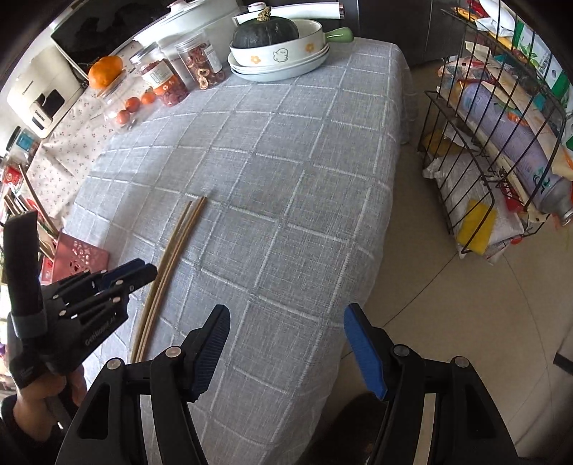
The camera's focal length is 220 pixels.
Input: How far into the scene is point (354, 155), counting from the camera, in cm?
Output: 21.2
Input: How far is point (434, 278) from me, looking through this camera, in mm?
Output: 399
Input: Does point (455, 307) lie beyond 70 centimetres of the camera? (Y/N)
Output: N
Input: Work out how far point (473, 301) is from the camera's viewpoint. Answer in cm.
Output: 36.5
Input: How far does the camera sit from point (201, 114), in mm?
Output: 283
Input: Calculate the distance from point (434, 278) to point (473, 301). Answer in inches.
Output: 5.0
